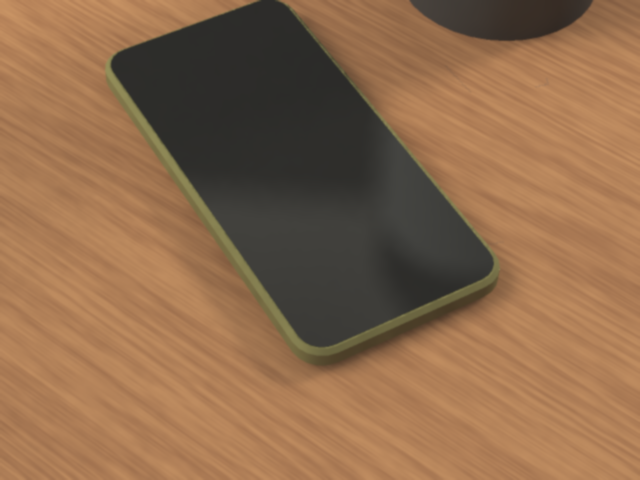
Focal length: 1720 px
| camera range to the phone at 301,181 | 569 mm. |
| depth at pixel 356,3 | 640 mm. |
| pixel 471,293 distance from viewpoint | 542 mm. |
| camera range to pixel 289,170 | 572 mm. |
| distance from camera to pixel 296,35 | 616 mm. |
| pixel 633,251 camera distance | 563 mm. |
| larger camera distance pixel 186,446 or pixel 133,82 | Pixel 133,82. |
